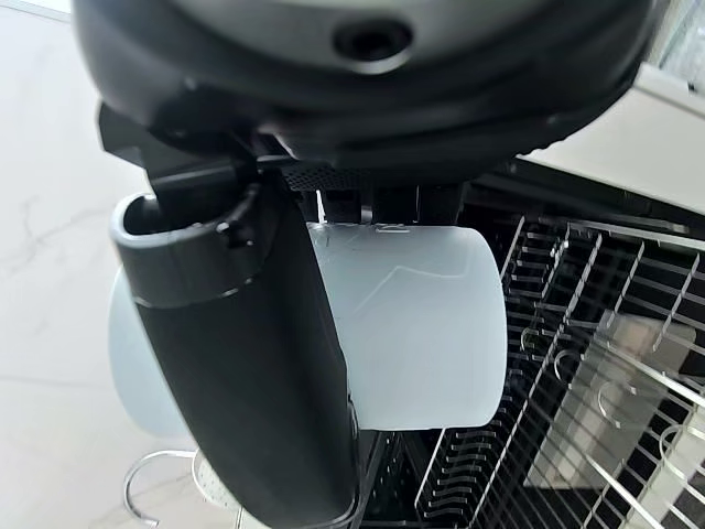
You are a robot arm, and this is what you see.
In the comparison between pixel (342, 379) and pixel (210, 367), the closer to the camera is pixel (210, 367).
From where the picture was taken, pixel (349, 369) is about 9.5cm away.
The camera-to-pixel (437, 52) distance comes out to 4.3cm.
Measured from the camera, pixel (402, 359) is 9.8cm away.
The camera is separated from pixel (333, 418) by 7.9cm.
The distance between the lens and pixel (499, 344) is 10.3cm.
